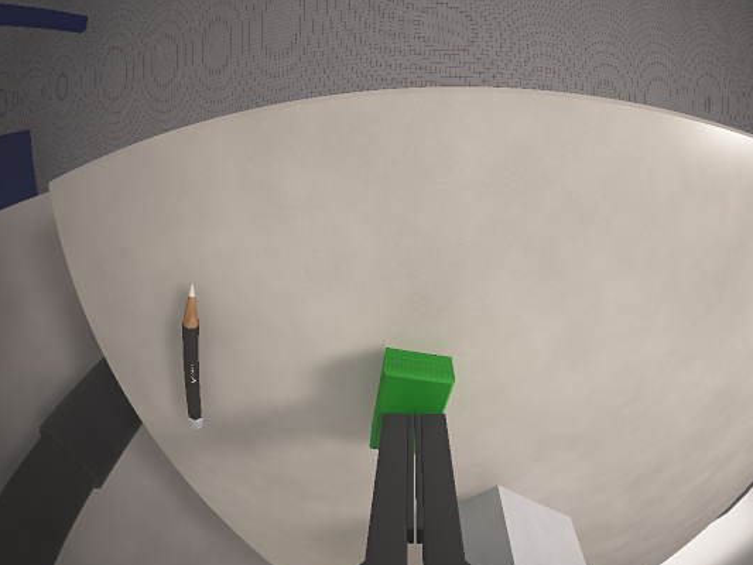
sideways alignment to the block at pixel (x=520, y=541):
Right by 5.4 cm.
sideways offset of the pencil at pixel (x=191, y=360) from fingertips:
Left by 9.3 cm.
the point at (x=656, y=504) sideways correction:
Right by 22.9 cm.
